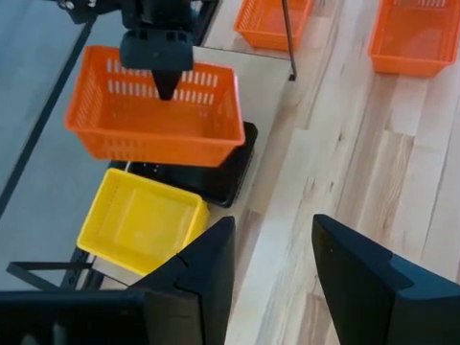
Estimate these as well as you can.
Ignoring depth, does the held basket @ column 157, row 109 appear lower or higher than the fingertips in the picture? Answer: higher
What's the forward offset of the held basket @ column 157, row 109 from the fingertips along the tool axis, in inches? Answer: 10.6 inches
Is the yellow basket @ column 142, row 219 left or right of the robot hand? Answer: left
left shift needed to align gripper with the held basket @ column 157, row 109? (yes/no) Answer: yes
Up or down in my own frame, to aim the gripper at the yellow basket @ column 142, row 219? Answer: down
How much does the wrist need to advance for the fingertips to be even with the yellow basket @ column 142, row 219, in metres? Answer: 0.307 metres
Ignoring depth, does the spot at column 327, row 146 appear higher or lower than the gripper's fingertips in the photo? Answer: higher
